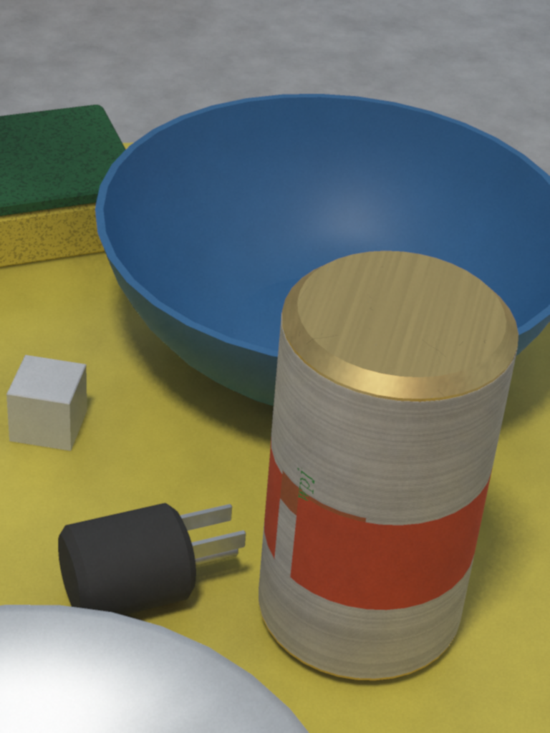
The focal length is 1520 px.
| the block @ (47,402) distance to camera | 535 mm |
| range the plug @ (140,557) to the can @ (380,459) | 99 mm |
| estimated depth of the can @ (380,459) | 413 mm |
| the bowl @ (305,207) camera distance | 646 mm |
